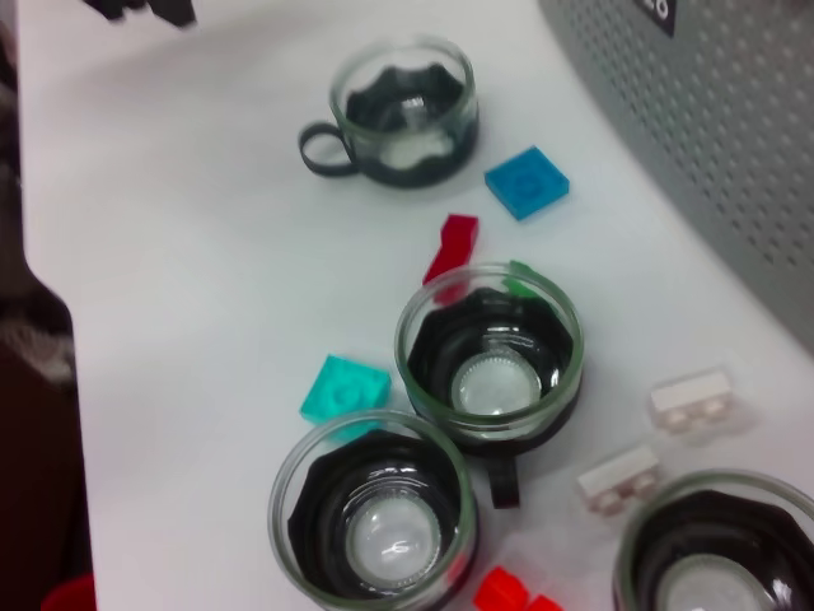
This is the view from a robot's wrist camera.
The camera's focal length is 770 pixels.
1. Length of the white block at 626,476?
3.2 cm
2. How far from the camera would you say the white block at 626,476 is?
30.7 cm
